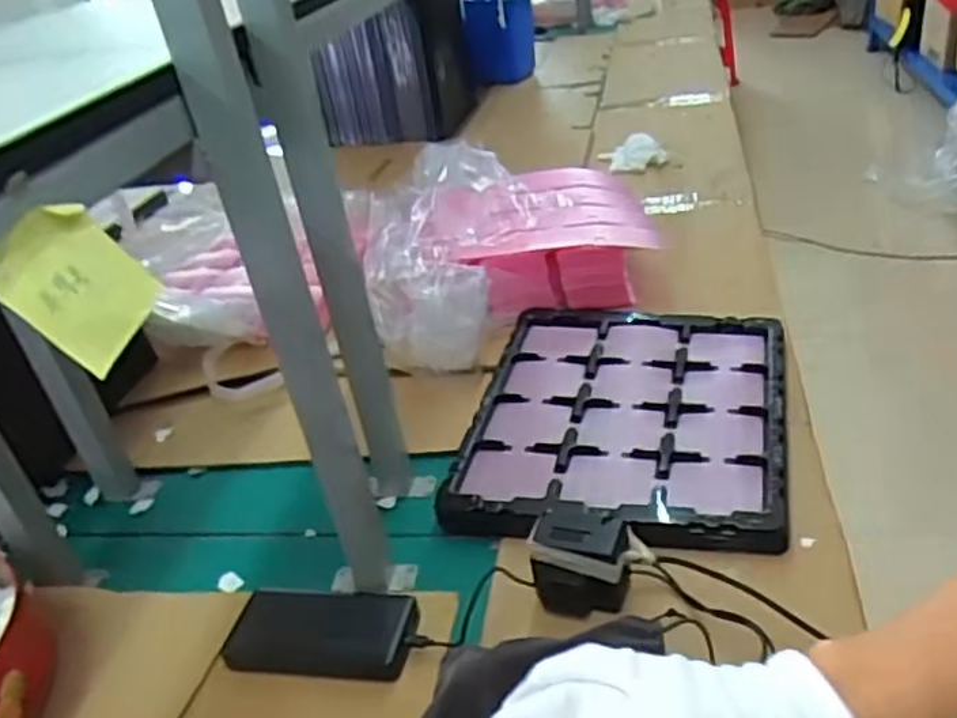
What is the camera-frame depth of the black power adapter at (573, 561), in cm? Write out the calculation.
Edge pixels: (579, 508), (579, 618)
Physical span across the line of sight ~ 9.6 cm
Apparent span = 618 - 508 = 110 px
Focal length ~ 800 px
Depth = focal length * physical span / apparent span = 800 * 9.6 / 110 = 69.8 cm
